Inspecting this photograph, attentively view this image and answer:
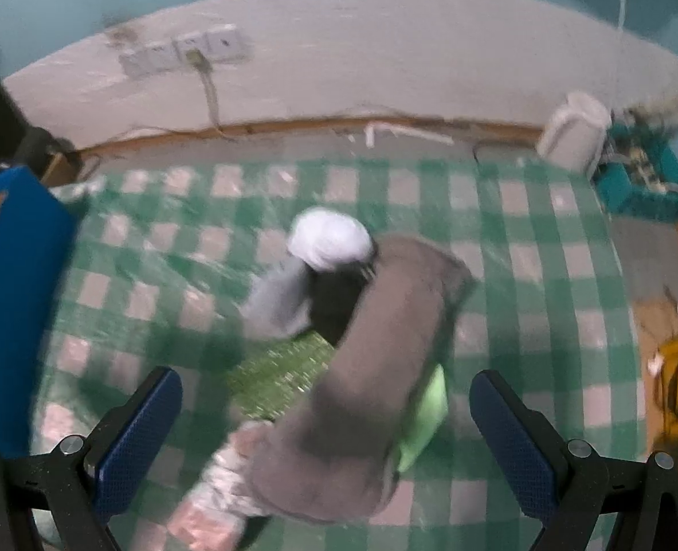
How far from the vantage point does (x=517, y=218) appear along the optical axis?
0.32 m

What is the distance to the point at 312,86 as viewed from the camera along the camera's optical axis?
0.79m

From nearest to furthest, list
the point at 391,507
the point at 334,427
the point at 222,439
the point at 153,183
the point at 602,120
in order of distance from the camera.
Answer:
the point at 334,427 → the point at 391,507 → the point at 222,439 → the point at 153,183 → the point at 602,120

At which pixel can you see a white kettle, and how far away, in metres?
(575, 131), 0.604 metres

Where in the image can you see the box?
(4, 303)

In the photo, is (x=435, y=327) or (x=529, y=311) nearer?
(x=435, y=327)

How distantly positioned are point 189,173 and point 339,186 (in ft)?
0.54

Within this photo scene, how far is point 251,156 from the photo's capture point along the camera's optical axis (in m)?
0.89

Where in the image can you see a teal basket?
[643,183]

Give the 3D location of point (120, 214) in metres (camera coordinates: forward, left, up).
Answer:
(0.331, 0.240, 0.067)

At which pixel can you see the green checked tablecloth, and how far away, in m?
(529, 257), 0.305 m

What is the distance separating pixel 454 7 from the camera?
567mm

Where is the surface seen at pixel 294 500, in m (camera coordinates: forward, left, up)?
(0.175, 0.025, -0.131)

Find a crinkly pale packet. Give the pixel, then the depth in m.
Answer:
(214, 499), 0.188 m

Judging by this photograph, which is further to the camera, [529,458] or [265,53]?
[265,53]

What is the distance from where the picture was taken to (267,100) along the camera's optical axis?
0.83m

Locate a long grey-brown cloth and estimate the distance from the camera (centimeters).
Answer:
(368,395), 19.7 centimeters

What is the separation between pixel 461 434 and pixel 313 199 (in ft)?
0.81

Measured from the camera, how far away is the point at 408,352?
0.690ft

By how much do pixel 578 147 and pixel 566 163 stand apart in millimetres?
57

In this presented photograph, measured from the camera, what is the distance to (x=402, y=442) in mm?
238

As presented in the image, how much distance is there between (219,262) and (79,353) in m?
0.17

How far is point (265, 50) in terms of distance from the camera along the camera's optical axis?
695 millimetres
